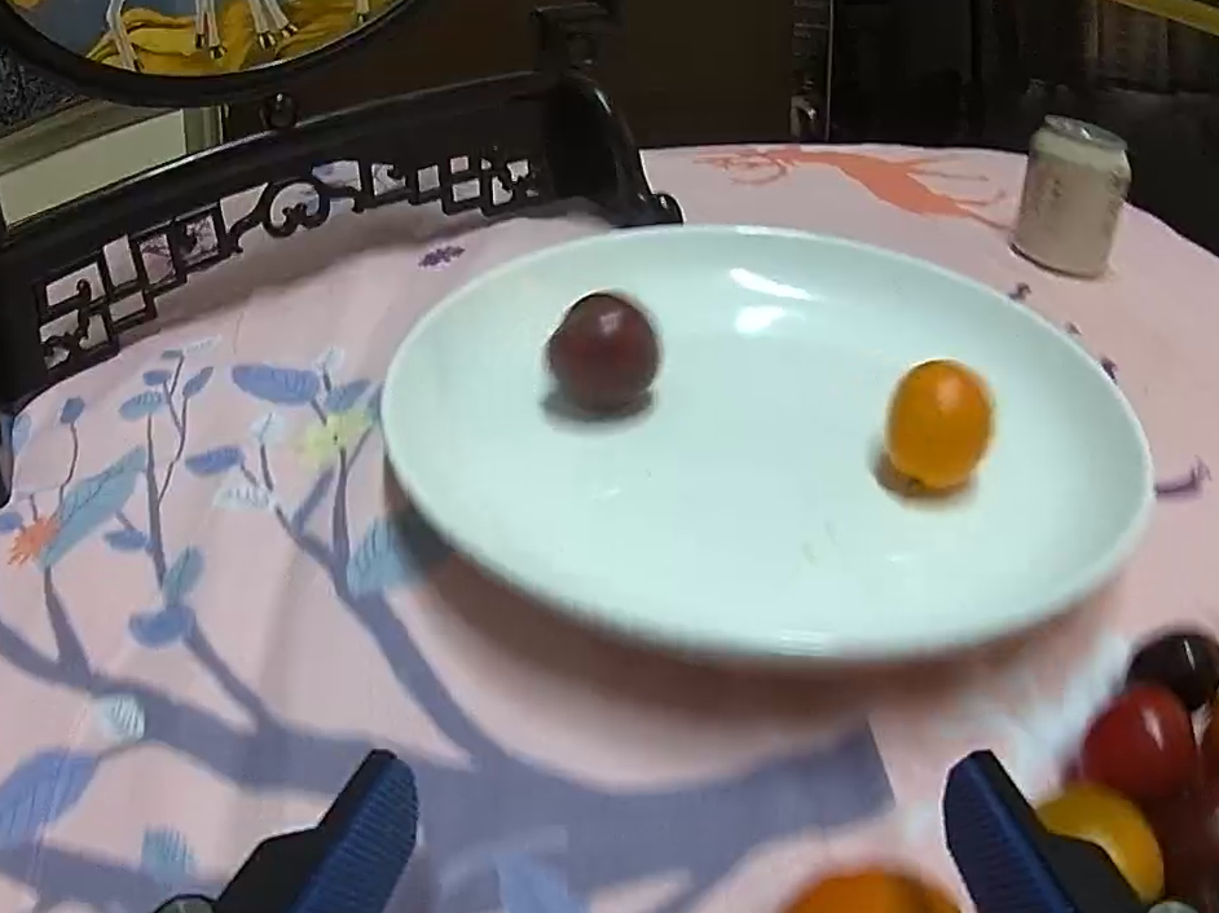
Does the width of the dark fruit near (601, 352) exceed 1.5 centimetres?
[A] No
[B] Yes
[B] Yes
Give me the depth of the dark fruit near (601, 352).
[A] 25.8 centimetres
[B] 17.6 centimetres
[A] 25.8 centimetres
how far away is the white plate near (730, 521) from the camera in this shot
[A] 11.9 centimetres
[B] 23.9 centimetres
[B] 23.9 centimetres
